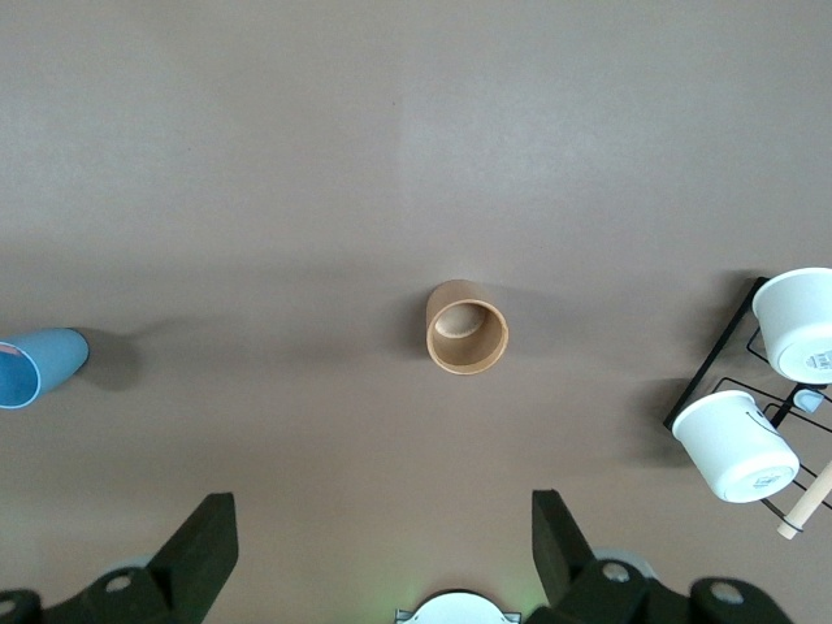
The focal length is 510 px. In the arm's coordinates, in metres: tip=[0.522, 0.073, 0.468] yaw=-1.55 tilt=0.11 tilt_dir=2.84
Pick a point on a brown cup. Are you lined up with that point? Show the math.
Brown cup: at (466, 325)
Going straight down, the gripper lands at: (419, 278)
Offset right in the picture ≈ 0.056 m
Offset up in the picture ≈ -0.054 m
Picture right, in the arm's axes = (cos(yaw), sin(yaw)) = (cos(-1.55), sin(-1.55)) = (0.021, -1.000)
Picture up, in the arm's axes = (-sin(yaw), cos(yaw)) = (1.000, 0.021)
Move = offset right × picture right + offset up × picture up = 0.056 × (0.021, -1.000) + (-0.054) × (1.000, 0.021) = (-0.053, -0.057) m
Goal = tip + move = (0.522, 0.073) + (-0.053, -0.057) = (0.469, 0.016) m
Distance to move = √((-0.053)² + (-0.057)²) = 0.078 m
Lined up (within 0.02 m)? 0.078 ≥ 0.02, so no
